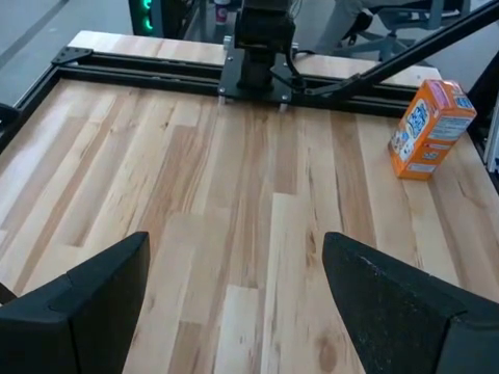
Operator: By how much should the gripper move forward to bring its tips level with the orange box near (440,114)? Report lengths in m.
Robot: 0.314 m
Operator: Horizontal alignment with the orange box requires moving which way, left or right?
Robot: right
